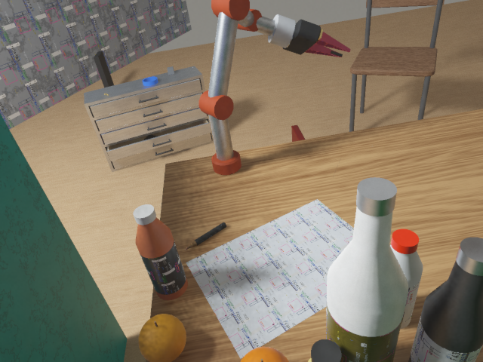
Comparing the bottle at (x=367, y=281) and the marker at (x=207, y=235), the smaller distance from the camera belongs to the bottle.
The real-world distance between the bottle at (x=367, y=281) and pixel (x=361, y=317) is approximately 3.9 cm.
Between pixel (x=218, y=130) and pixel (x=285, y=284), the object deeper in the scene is pixel (x=218, y=130).
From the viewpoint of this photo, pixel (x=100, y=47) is 394.8 cm away.
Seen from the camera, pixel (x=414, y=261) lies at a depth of 44.1 cm.
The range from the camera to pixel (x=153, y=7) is 459.3 cm.
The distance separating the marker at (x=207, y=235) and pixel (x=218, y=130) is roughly 24.7 cm.
